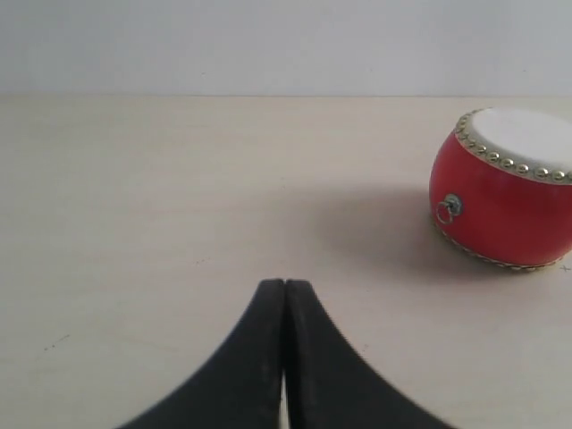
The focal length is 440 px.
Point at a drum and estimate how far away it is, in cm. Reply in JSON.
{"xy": [501, 193], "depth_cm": 32.6}
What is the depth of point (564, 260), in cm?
38.6
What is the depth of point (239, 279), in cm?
34.9
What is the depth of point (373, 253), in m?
0.382
